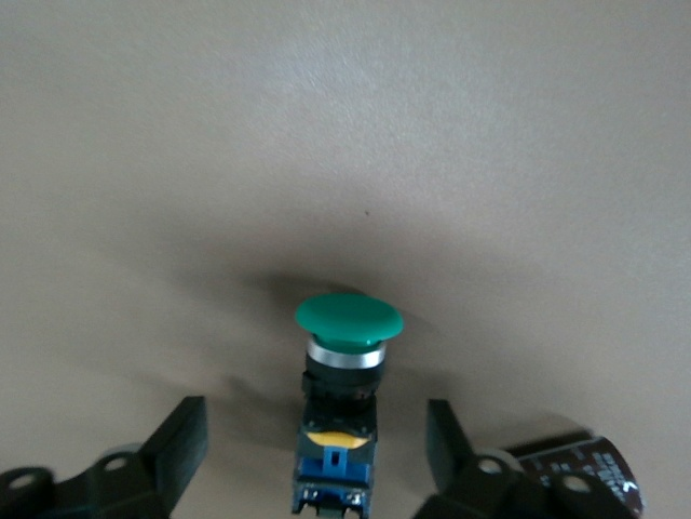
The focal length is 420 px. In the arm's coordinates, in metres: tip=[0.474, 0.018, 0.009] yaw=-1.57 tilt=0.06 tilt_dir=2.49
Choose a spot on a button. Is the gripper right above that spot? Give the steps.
Button: at (348, 378)
Where the gripper would land: (320, 413)
Error right in the picture: about 0.011 m
Error up in the picture: about 0.025 m
Picture right, in the arm's axes = (cos(yaw), sin(yaw)) = (cos(-1.57), sin(-1.57)) = (0.001, -1.000)
Picture up, in the arm's axes = (-sin(yaw), cos(yaw)) = (1.000, 0.001)
Move = error right * picture right + error up * picture up = 0.011 * (0.001, -1.000) + 0.025 * (1.000, 0.001) = (0.025, -0.011) m
Goal = tip + move = (0.474, 0.018) + (0.025, -0.011) = (0.499, 0.007) m
Length of the move = sqrt(0.025^2 + (-0.011)^2) = 0.027 m
Lined up (within 0.02 m)? 0.027 >= 0.02, so no
